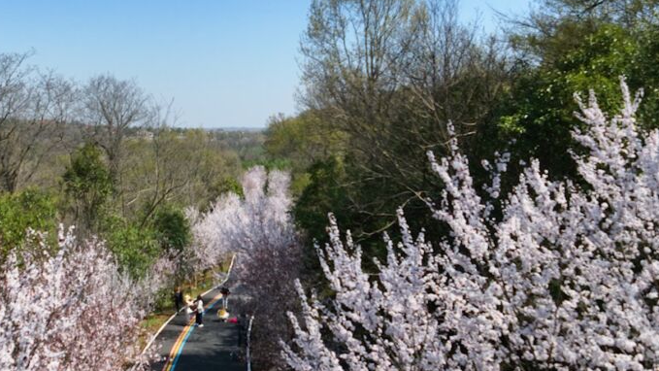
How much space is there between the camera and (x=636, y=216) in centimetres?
577

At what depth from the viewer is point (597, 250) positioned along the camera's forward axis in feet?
20.8

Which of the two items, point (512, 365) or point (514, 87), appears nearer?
point (512, 365)

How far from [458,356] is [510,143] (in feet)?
16.7

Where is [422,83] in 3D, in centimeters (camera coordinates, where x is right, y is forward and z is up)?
(212, 1363, 246)

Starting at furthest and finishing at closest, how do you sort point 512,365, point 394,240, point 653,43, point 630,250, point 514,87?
point 394,240, point 514,87, point 653,43, point 512,365, point 630,250

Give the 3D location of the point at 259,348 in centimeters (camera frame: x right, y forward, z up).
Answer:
(-246, 1920, -539)

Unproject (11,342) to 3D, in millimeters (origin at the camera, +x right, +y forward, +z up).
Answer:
(-2912, 4860, -1440)

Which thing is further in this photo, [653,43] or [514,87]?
[514,87]

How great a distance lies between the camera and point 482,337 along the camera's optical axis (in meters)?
5.77

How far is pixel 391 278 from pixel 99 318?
9692 millimetres

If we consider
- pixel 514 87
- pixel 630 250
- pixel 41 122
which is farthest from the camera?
pixel 41 122

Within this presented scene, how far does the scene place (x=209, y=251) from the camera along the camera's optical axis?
36559mm

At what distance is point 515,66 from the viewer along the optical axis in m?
14.2

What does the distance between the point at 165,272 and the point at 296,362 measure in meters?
25.7

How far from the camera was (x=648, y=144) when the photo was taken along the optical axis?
5.66 metres

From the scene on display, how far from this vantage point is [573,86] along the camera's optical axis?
30.8ft

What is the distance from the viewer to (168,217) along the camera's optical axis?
3147 centimetres

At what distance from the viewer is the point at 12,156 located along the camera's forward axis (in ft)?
80.8

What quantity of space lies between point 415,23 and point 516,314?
11.5m

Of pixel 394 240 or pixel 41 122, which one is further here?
pixel 41 122

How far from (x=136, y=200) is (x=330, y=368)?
31.1 m

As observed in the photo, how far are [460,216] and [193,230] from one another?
31928 millimetres
